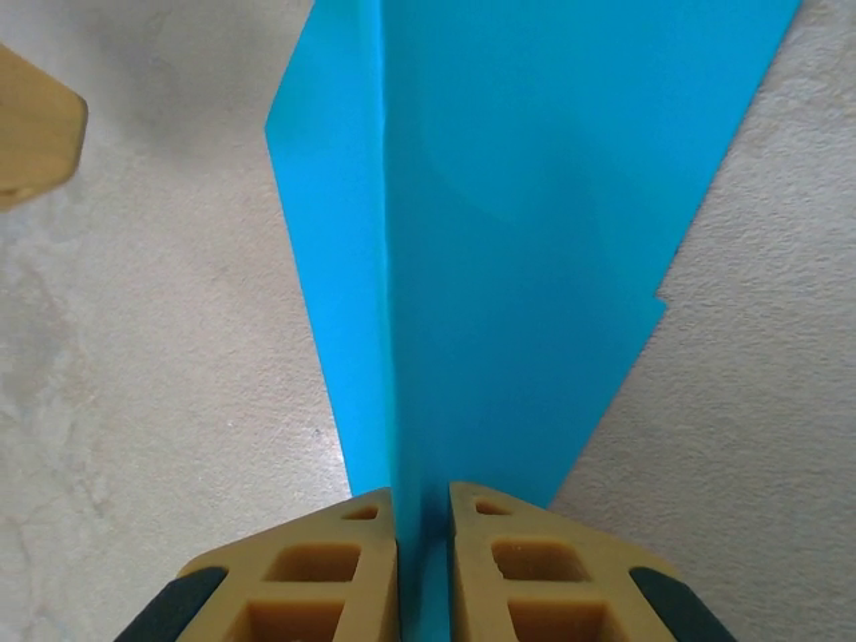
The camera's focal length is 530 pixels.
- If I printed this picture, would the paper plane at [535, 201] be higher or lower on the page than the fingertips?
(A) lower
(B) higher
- (B)
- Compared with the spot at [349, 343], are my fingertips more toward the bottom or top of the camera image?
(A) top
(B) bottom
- (B)
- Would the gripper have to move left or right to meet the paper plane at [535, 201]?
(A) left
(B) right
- (B)
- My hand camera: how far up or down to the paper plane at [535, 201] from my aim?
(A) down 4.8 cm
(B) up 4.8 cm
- (B)
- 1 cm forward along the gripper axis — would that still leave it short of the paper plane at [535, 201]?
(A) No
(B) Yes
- (B)
